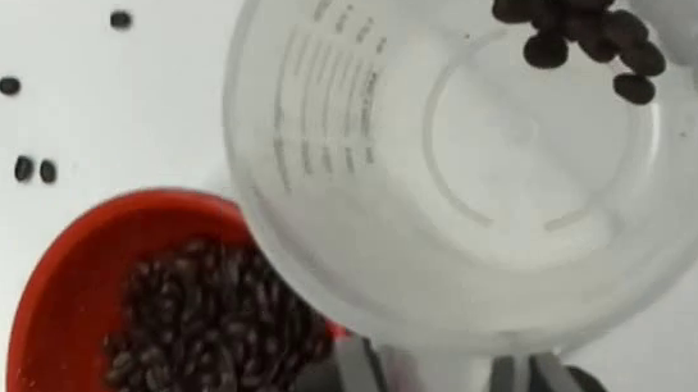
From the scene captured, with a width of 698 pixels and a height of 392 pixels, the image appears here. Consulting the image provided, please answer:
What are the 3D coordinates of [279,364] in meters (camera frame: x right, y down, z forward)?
(-0.027, 0.066, 0.362)

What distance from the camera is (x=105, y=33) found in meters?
0.43

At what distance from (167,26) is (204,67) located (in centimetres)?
2.7

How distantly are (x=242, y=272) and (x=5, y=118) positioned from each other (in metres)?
0.17

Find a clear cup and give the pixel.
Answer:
(418, 162)

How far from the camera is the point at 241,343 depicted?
369 mm

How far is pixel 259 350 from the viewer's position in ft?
1.20

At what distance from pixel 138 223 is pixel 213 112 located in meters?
0.07

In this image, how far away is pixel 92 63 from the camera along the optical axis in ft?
1.42

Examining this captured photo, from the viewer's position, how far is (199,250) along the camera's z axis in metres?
0.37

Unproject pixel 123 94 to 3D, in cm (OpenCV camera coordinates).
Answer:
(-10.2, -4.6, 42.6)

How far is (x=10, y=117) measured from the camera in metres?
0.46

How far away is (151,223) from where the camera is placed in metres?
0.36

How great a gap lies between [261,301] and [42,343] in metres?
0.10

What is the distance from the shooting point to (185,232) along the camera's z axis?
0.36 meters
